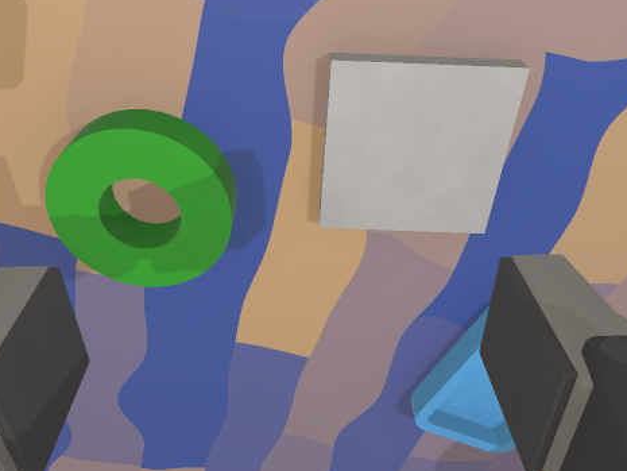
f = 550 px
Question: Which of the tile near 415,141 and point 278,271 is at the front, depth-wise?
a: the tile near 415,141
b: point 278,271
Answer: a

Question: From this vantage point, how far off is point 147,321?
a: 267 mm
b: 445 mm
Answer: a

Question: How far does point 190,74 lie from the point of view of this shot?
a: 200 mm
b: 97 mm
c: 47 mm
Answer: a

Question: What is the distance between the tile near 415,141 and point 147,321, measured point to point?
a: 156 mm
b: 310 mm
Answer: a

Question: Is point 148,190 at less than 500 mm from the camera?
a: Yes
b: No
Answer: a

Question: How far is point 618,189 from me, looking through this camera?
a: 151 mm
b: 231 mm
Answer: b

